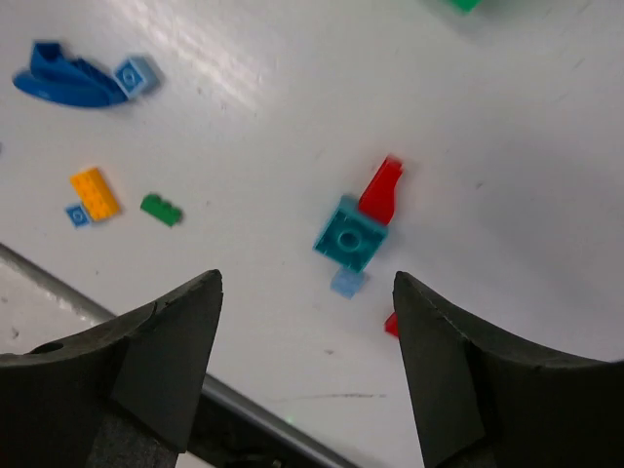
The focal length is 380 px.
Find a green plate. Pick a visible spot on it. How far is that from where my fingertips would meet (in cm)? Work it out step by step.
Where the fingertips would meet: at (305, 279), depth ≈ 14.9 cm
Green plate: at (161, 209), depth ≈ 24.5 cm
Forward = object depth - fingertip depth = 24.5 - 14.9 = 9.6 cm
Right of the fingertips ≈ -9.6 cm
Down from the fingertips ≈ -3.3 cm
Distance = √(forward² + right² + down²) = √(9.6² + (-9.6)² + (-3.3)²) = 14.0 cm
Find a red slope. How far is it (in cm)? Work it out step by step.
Position in the image: (381, 187)
Opposite edges: (371, 218), (400, 159)
Apparent span = √((400 - 371)² + (218 - 159)²) = 66 px
Physical span ≈ 3.5 cm
Distance from the camera = focal length · physical span / apparent span = 380 · 3.5 / 66 = 20.2 cm
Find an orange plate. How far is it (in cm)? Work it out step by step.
Position in the image: (95, 191)
Opposite edges: (83, 171), (109, 218)
Apparent span = √((109 - 83)² + (218 - 171)²) = 54 px
Physical span ≈ 3.3 cm
Distance from the camera = focal length · physical span / apparent span = 380 · 3.3 / 54 = 23.2 cm
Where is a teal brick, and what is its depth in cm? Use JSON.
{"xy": [350, 234], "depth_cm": 21.6}
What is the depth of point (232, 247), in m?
0.256
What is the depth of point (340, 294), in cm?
25.9
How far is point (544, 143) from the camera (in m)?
0.196
